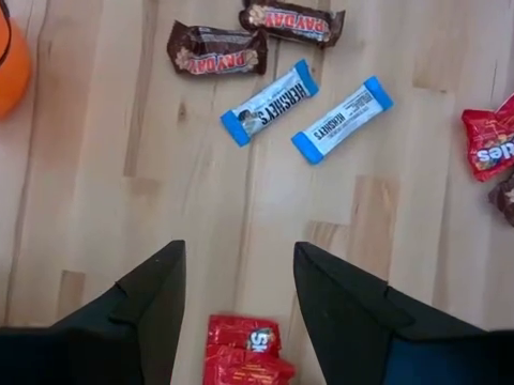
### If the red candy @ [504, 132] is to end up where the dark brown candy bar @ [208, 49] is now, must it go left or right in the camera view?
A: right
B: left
B

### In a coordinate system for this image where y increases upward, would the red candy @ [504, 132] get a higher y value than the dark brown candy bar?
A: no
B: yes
A

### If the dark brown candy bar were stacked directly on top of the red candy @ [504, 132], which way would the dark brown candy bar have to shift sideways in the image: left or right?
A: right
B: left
A

